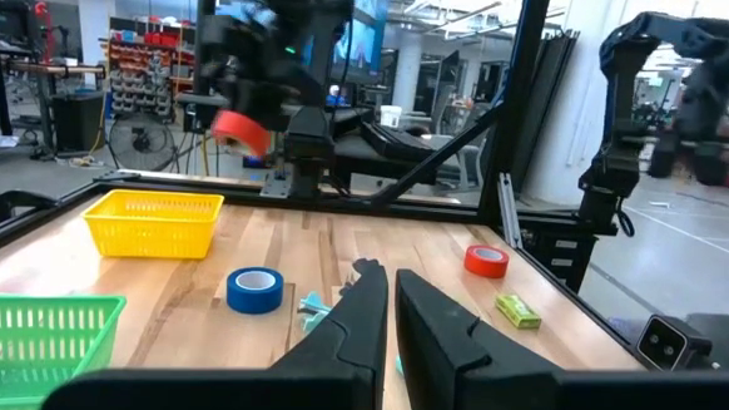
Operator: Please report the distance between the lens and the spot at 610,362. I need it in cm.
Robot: I'd estimate 46.4 centimetres.
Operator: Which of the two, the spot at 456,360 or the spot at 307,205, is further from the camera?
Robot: It would be the spot at 307,205.
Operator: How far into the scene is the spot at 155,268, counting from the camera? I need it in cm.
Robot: It's roughly 55.9 centimetres from the lens.
